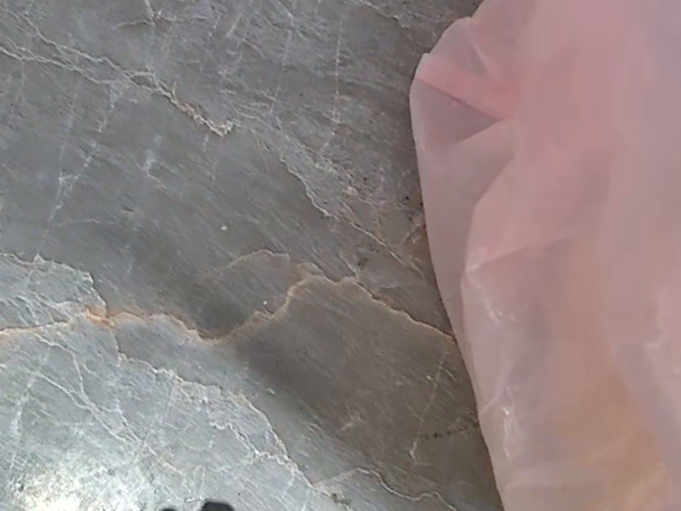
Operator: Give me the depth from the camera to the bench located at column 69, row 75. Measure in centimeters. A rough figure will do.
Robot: About 19 centimeters.
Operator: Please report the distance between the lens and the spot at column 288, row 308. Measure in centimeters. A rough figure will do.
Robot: I'd say 21 centimeters.
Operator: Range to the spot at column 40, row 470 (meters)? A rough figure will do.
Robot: I'd estimate 0.19 meters.
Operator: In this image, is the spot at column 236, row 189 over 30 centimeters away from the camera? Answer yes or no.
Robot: no
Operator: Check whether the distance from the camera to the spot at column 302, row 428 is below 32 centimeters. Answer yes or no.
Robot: yes
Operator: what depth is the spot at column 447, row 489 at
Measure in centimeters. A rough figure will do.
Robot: Somewhere near 22 centimeters.
